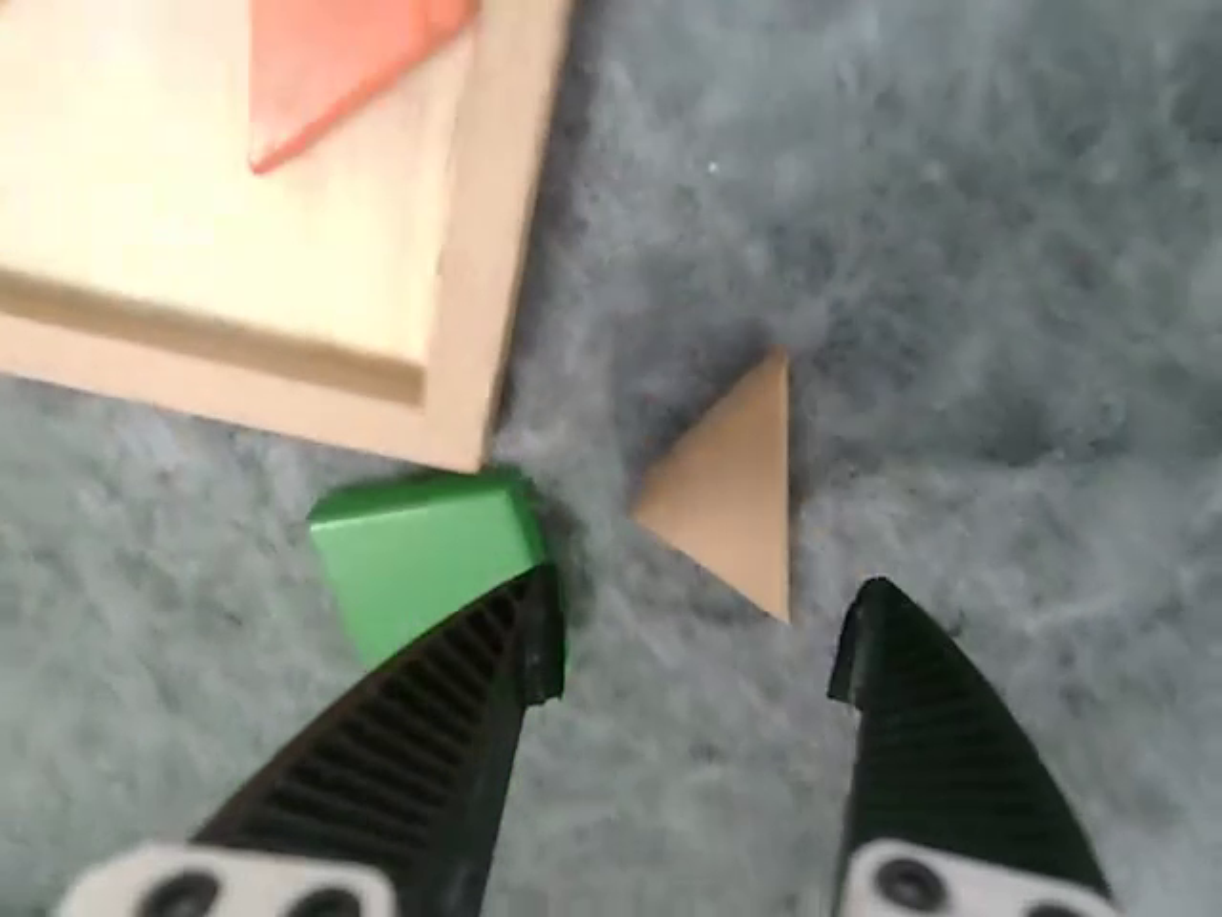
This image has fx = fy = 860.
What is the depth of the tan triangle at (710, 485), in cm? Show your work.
True size ≈ 2.2 cm
Opposite edges: (644, 485), (787, 485)
Size in pixels = 787 − 644 = 143 px
Depth = focal length × true size / size in pixels = 860 × 2.2 / 143 = 13.2 cm
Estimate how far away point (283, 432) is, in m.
0.128
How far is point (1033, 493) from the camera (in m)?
0.137
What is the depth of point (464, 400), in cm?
12.4
